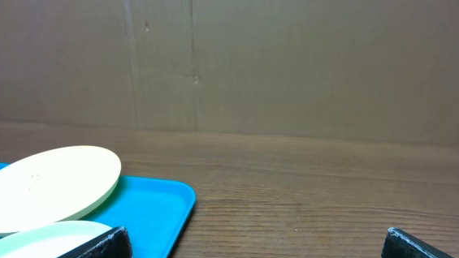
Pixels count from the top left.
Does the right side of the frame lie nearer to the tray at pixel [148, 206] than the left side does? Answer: no
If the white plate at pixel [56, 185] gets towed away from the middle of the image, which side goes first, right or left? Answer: left
